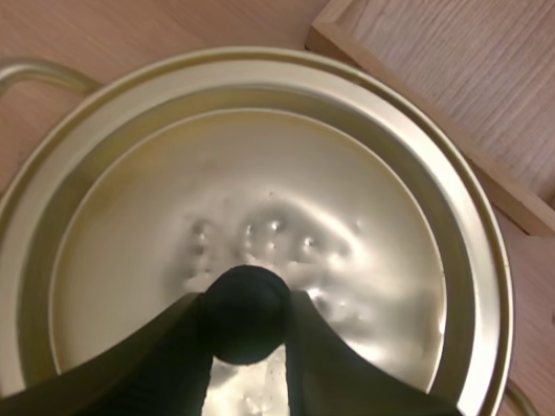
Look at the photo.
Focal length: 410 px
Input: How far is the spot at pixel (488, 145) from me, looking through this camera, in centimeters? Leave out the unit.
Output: 20.8
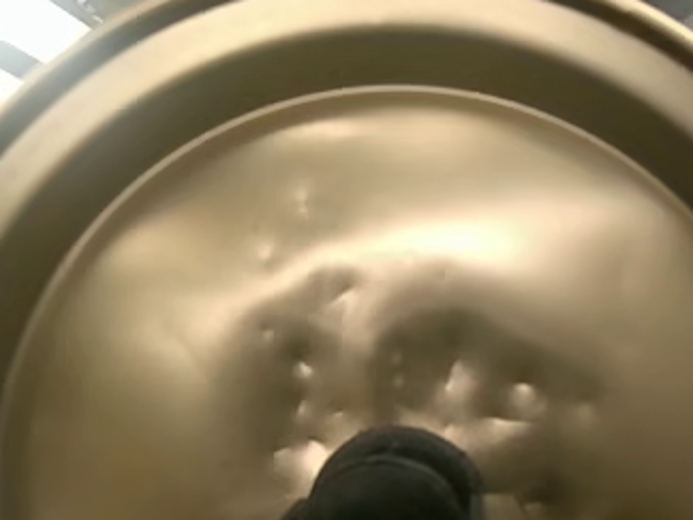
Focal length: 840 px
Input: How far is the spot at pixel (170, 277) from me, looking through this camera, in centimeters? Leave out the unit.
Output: 15.1
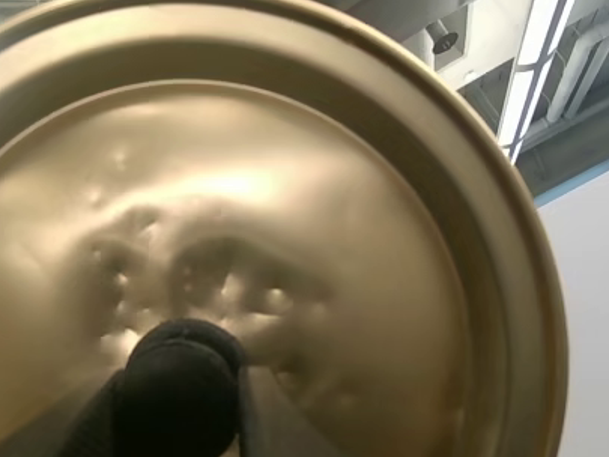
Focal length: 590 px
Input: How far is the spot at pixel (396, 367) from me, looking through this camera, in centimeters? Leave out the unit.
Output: 14.1
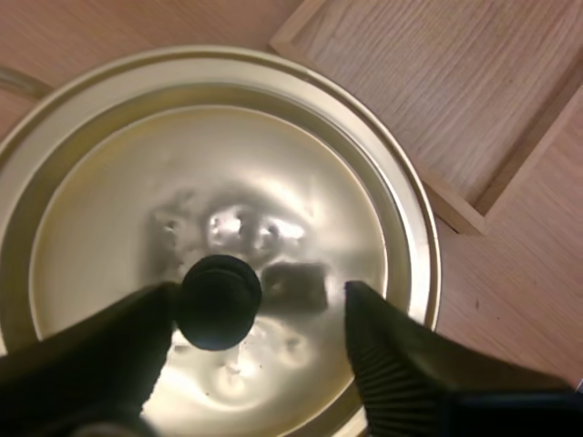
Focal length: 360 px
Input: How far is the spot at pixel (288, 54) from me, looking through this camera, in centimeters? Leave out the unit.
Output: 17.8
